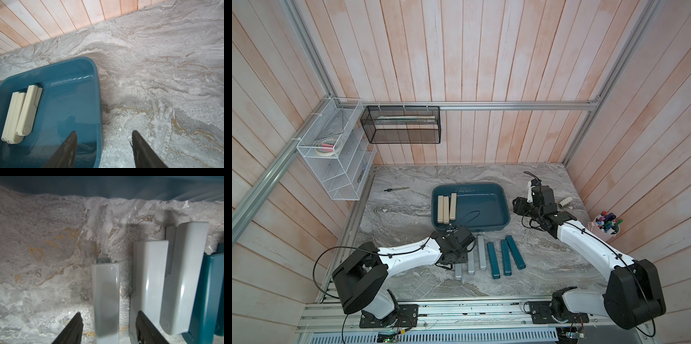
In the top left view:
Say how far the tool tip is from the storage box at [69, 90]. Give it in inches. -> 9.6 in
